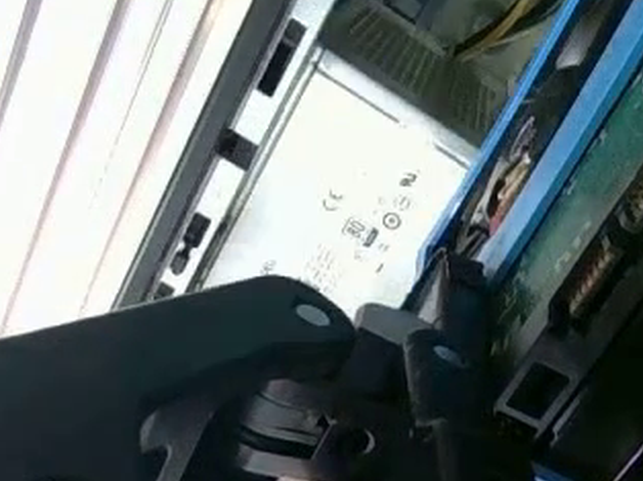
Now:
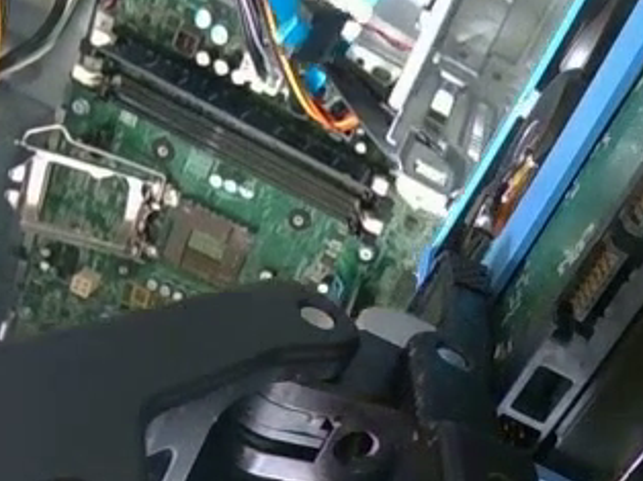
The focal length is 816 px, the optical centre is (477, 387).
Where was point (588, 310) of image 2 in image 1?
moved
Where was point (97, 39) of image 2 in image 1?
hidden
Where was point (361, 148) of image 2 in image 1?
out of view
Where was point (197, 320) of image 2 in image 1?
on the gripper
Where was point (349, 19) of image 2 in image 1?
out of view
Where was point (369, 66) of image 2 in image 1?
out of view
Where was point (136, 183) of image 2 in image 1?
hidden
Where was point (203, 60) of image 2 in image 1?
out of view
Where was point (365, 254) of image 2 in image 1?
out of view
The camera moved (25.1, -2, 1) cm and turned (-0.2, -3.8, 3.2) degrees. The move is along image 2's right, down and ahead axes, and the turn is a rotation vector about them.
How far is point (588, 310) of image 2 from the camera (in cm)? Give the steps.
Match in image 1: it moved, so can't triangulate
Depth by eye ≈ 11.9 cm
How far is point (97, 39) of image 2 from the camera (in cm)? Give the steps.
Match in image 1: hidden, so can't triangulate
Depth by eye ≈ 36.2 cm
